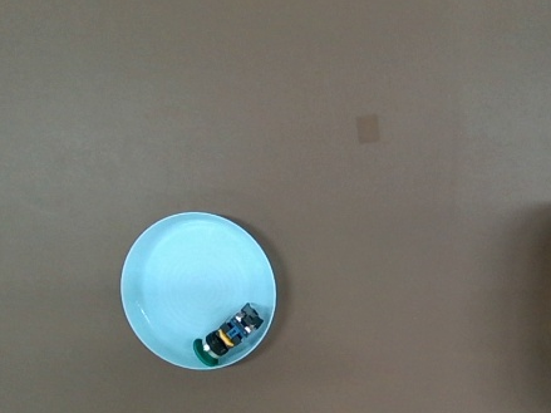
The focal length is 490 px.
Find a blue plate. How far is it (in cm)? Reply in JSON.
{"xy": [175, 266], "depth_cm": 58.0}
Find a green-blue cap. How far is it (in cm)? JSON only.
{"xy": [227, 333], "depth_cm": 54.1}
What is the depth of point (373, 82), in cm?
52.9
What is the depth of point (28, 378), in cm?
61.6
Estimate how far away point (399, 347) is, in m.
0.562
